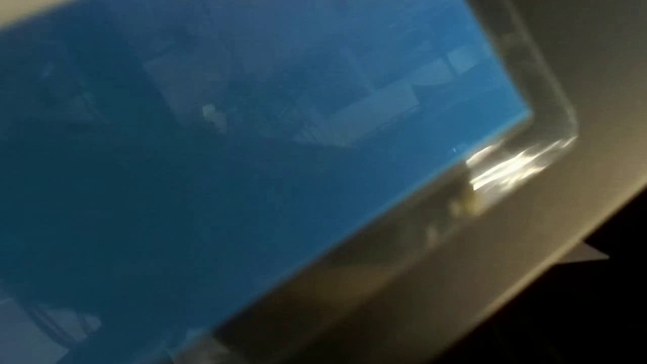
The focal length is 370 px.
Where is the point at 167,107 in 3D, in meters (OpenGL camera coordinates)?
(-0.020, 0.009, -0.046)

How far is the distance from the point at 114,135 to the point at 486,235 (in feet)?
0.170

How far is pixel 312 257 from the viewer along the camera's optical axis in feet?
0.160

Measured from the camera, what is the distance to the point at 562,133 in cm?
5.9

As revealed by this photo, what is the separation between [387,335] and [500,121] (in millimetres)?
36

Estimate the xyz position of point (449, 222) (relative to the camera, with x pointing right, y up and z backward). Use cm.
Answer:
(1.8, -0.6, -5.4)

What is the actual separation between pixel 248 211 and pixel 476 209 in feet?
0.108

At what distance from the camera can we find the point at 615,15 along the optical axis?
0.062 meters

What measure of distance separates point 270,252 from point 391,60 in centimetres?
3.1

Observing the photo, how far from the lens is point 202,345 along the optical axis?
1.82 inches

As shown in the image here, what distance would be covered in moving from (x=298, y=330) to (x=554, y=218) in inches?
1.66

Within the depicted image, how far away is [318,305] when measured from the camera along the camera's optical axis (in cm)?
5.0

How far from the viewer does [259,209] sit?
4.8 centimetres

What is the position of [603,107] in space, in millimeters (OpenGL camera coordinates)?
(45, 12, -60)

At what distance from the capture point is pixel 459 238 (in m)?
0.054

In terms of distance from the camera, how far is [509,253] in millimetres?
55

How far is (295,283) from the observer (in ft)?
0.160
